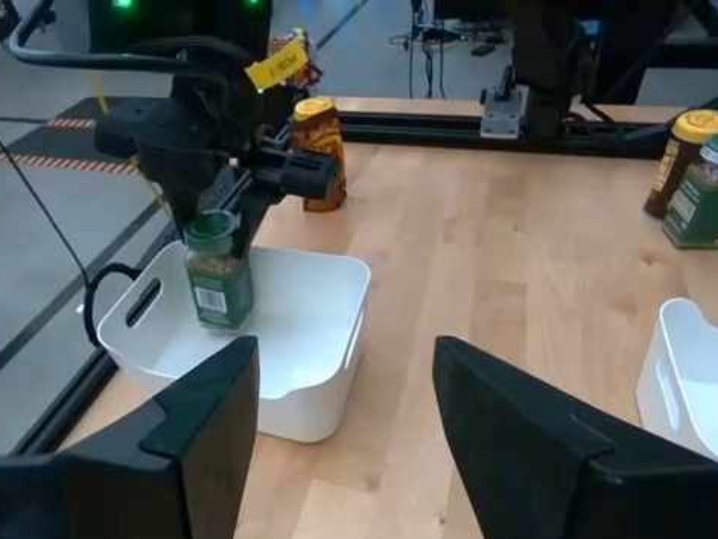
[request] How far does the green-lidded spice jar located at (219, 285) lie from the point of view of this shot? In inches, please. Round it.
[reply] 17 inches
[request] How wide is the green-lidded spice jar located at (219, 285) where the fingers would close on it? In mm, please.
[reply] 53 millimeters
